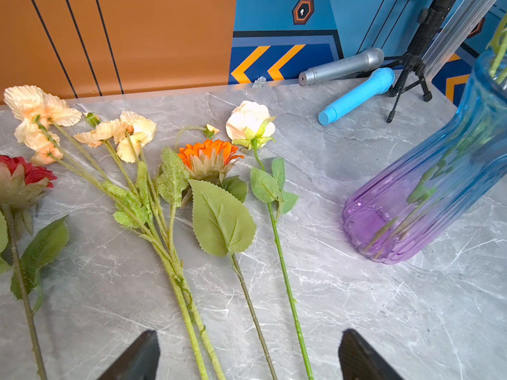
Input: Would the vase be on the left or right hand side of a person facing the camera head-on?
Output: left
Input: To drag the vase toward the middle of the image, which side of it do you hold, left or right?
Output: left
